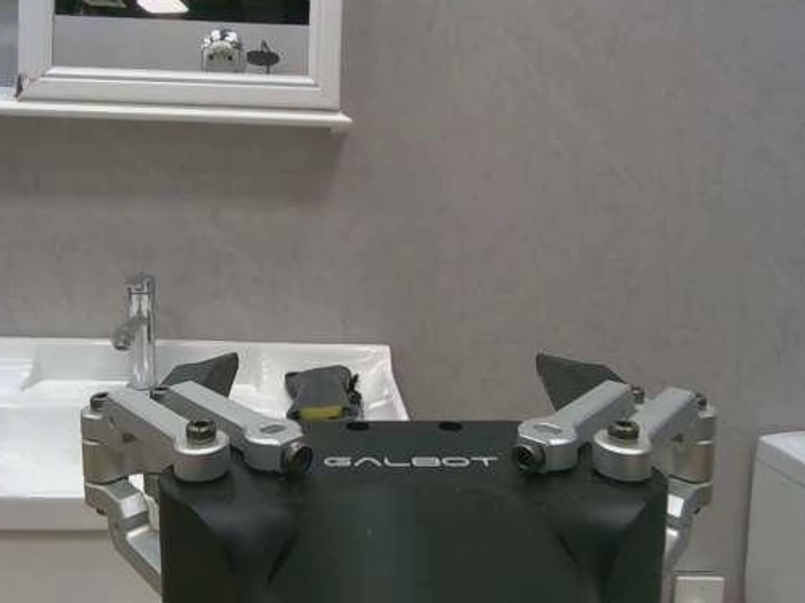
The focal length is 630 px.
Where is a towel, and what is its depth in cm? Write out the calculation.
Pixel: (324, 391)
Opposite edges: (290, 397), (359, 391)
Size in pixels = √((359 − 290)² + (397 − 391)²) = 69 px
Real size ≈ 10.4 cm
Depth = focal length × real size / size in pixels = 630 × 10.4 / 69 = 95.0 cm
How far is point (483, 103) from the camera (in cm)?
106.2
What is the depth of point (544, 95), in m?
1.07
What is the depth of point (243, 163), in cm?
104.5
